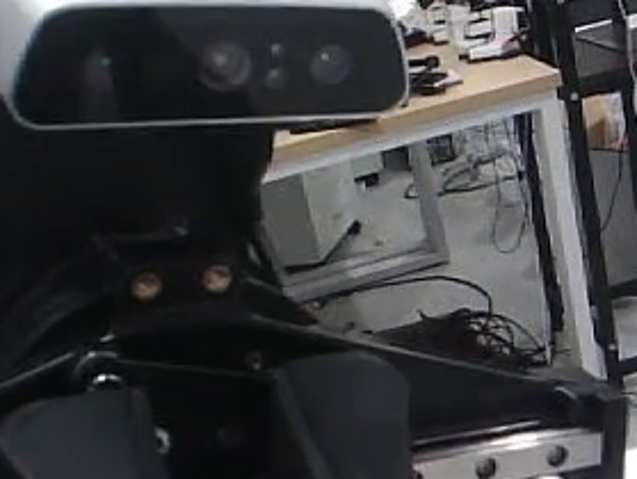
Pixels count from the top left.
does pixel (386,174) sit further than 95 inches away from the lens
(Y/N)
Y
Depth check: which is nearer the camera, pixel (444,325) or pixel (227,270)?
pixel (227,270)
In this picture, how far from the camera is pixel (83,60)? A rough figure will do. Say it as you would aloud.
eight inches
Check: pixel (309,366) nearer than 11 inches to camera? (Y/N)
Y
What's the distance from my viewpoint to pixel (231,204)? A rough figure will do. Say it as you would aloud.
nine inches
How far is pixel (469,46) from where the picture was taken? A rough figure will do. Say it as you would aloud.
seventy-seven inches
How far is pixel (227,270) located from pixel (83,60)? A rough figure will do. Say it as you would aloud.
two inches
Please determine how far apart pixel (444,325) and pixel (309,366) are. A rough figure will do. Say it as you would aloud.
seventy-nine inches
